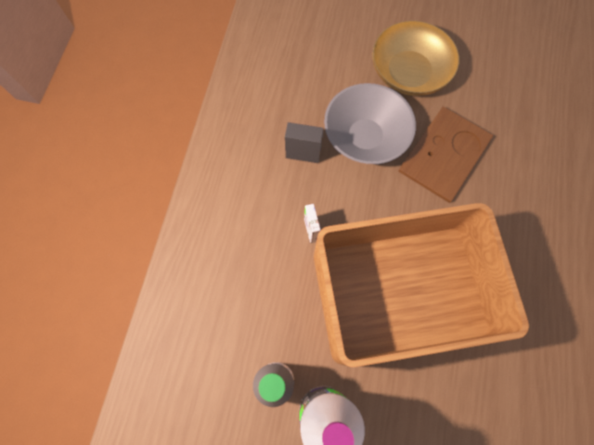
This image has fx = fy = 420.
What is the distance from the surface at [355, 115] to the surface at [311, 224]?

23.9 centimetres

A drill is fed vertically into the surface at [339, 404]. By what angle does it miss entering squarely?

62°

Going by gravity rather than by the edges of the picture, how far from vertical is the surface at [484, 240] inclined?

0°

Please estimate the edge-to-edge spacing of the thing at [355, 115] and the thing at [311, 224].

10.5 centimetres

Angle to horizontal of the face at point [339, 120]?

43°

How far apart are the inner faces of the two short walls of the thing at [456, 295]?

23.0 centimetres

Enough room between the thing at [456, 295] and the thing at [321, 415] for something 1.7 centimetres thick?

Yes

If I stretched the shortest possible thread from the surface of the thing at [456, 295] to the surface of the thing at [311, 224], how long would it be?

1.0 centimetres

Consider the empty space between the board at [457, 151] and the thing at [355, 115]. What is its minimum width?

2.8 centimetres

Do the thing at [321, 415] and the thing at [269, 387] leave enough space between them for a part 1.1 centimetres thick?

Yes

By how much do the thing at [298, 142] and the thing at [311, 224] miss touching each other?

9.7 centimetres

